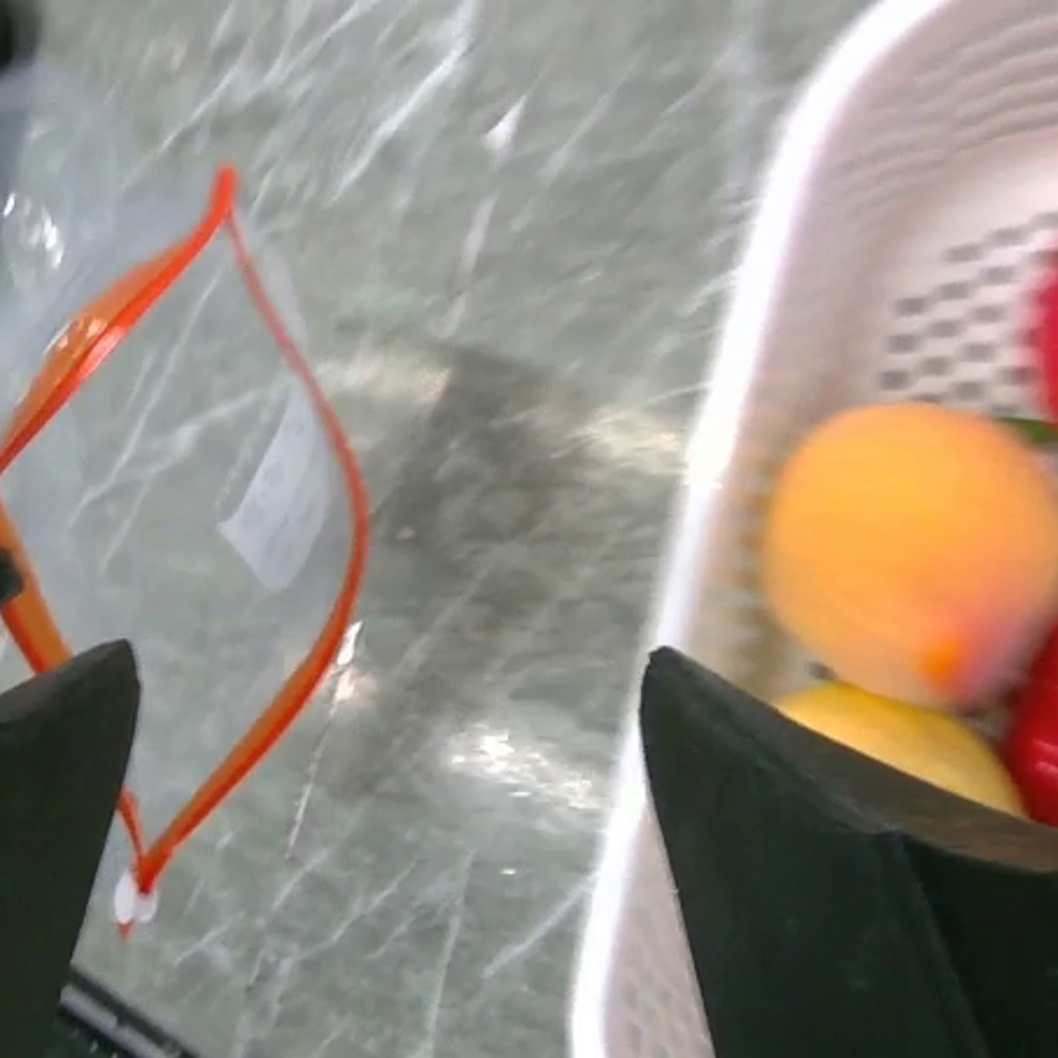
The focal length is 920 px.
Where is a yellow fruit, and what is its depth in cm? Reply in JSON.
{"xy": [921, 558], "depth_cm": 21.7}
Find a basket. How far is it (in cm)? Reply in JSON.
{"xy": [958, 133], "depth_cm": 26.6}
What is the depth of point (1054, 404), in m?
0.234
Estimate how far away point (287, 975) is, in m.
0.391
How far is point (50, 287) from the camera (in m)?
0.462
